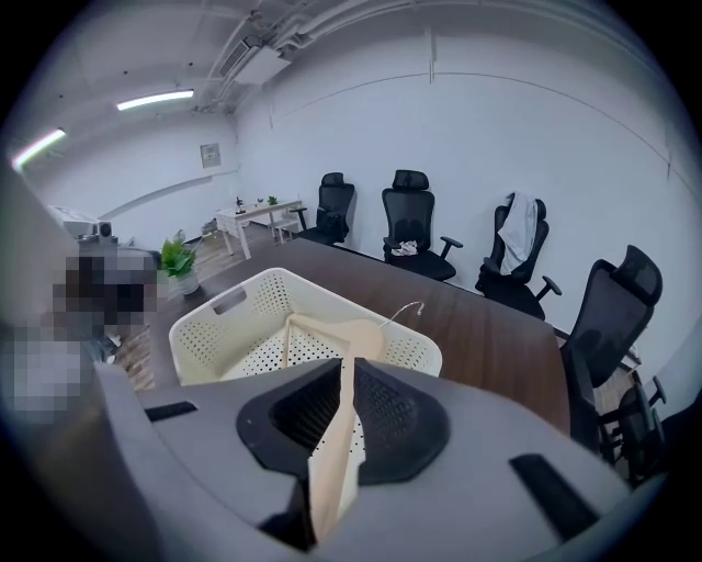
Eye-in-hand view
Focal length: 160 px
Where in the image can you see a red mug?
I'd need a view that shows the red mug, and this one doesn't.
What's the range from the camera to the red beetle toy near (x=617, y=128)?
The camera can't see the red beetle toy from here.
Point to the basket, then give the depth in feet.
(x=235, y=302), 1.0 feet
